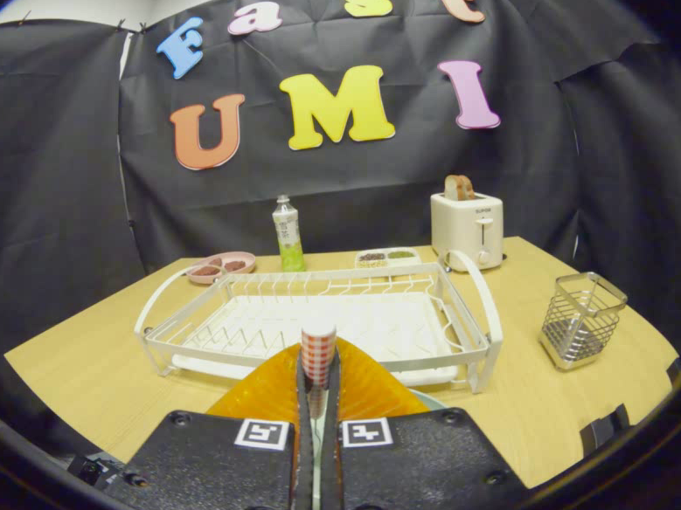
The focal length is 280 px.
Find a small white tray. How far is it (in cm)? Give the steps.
Position in the image: (388, 258)
Edges: (355, 260), (418, 254)
Size in pixels = sqrt((418 - 355)**2 + (260 - 254)**2) = 63 px
True size ~ 16.3 cm
Distance from the camera = focal length * true size / size in pixels = 280 * 16.3 / 63 = 72.4 cm
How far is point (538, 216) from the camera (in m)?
0.768
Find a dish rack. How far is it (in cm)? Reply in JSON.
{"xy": [491, 320], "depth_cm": 21.6}
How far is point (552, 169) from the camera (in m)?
0.719
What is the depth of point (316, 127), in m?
0.853
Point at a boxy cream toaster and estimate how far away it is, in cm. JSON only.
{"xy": [467, 227], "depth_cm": 51.8}
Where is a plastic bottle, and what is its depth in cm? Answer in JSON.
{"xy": [287, 233], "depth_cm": 65.4}
